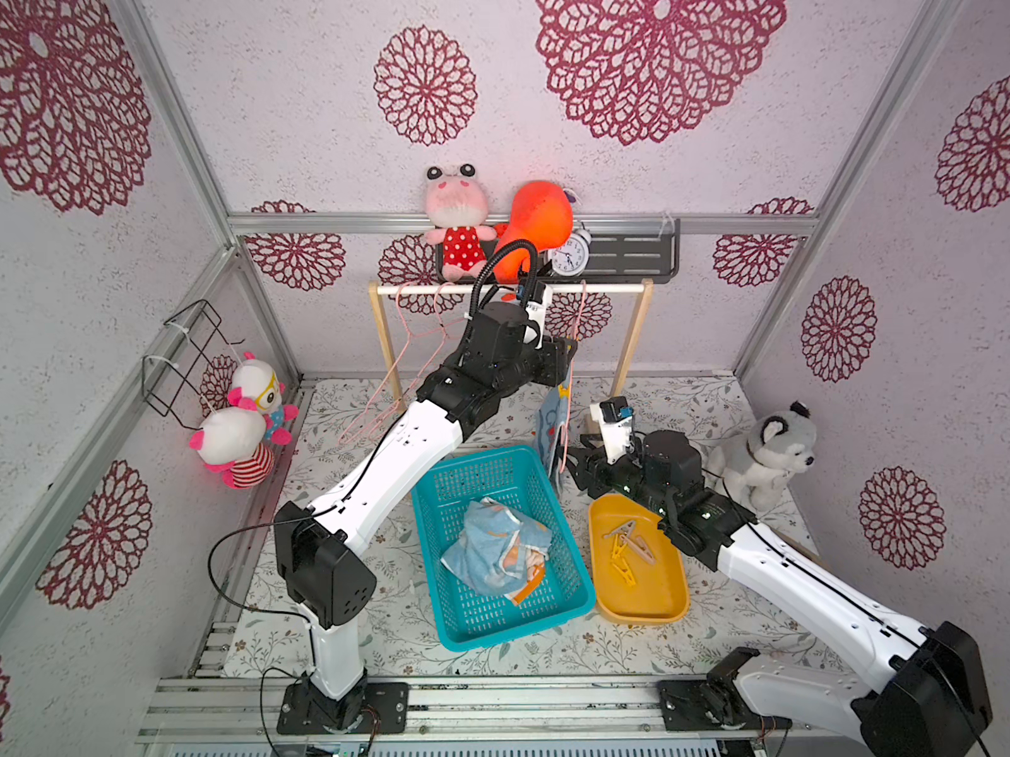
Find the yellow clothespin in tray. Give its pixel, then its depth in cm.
(622, 568), 89.3 cm
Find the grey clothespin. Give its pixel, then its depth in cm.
(625, 528), 94.8 cm
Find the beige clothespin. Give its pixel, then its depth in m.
(637, 544), 0.920 m
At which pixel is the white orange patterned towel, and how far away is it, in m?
(536, 561), 0.891 m
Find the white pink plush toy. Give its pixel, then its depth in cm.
(230, 443), 86.8 cm
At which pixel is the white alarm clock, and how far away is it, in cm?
(570, 260), 91.9 cm
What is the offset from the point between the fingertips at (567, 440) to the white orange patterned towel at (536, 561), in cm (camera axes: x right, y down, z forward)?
-4.0, 23.4, 12.7
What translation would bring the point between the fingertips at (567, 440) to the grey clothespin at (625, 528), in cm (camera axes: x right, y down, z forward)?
14.6, 18.5, 18.4
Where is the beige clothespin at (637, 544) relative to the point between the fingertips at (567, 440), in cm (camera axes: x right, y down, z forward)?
16.2, 21.0, 15.6
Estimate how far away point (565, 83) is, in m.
0.779
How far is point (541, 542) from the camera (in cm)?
85.3
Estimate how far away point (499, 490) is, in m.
1.009
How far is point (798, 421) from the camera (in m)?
0.872
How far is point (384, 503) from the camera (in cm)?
49.7
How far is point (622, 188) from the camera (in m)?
0.917
